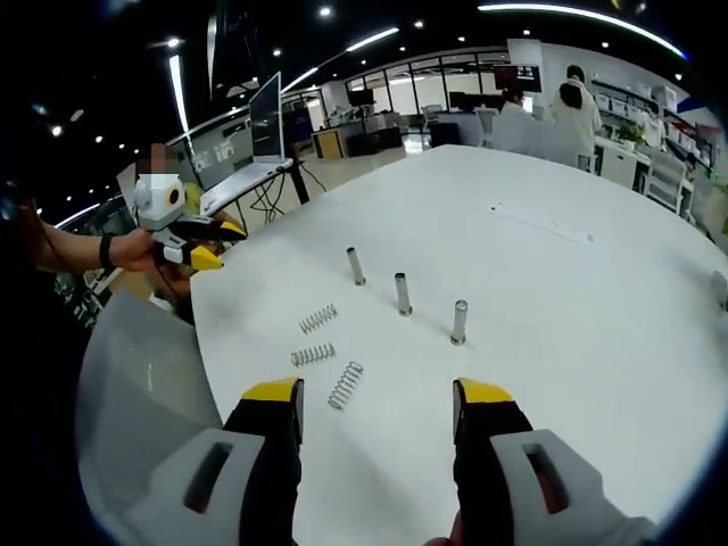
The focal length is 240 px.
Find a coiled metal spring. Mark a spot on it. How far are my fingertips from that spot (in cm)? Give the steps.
Where the fingertips would meet: at (381, 388), depth ≈ 12.5 cm
Coiled metal spring: at (327, 313), depth ≈ 31.6 cm
Ahead = object depth − fingertip depth = 31.6 − 12.5 = 19.1 cm
Right of the fingertips ≈ -6.7 cm
Down from the fingertips ≈ -1.5 cm
Distance = √(ahead² + right² + down²) = √(19.1² + (-6.7)² + (-1.5)²) = 20.3 cm
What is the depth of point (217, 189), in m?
0.60
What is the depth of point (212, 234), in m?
0.30
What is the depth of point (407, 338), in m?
0.26
